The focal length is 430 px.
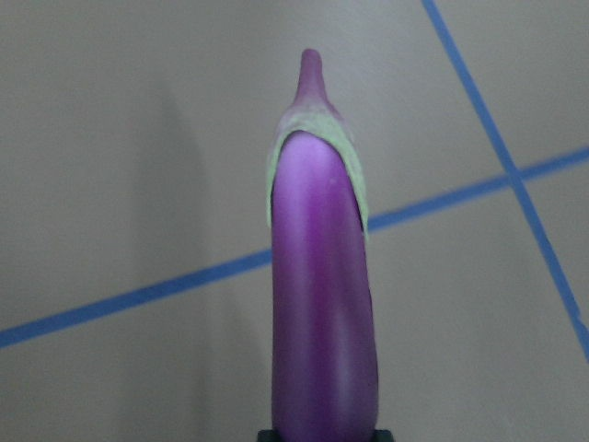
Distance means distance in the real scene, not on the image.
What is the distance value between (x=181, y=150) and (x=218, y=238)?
68 mm

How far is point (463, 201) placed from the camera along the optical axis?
311 mm

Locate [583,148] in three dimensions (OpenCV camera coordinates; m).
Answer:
(0.225, -0.058, 0.330)

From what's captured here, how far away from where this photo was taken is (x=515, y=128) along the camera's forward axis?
1.076 ft

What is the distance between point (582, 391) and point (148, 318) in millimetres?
295

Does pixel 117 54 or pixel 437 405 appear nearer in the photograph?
pixel 437 405

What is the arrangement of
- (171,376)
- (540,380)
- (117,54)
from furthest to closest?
(117,54) → (540,380) → (171,376)

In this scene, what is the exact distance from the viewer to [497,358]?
0.29 m

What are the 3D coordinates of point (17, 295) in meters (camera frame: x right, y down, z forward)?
(-0.175, 0.046, 0.268)

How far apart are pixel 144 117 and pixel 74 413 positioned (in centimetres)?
19.7

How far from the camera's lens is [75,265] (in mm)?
275

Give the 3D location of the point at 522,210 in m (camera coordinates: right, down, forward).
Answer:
(0.168, -0.009, 0.314)

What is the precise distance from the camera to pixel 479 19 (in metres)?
0.35

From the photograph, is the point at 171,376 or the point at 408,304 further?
the point at 408,304

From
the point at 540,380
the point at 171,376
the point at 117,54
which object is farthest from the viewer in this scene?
the point at 117,54

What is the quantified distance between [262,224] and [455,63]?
0.651 feet

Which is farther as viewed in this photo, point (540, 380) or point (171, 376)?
point (540, 380)

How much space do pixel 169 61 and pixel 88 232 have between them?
0.14 meters

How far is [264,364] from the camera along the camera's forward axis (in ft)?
0.90

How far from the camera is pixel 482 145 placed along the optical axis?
322 millimetres

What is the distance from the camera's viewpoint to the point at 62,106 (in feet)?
0.98

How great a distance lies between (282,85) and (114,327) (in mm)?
204

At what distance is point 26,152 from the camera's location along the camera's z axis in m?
0.29
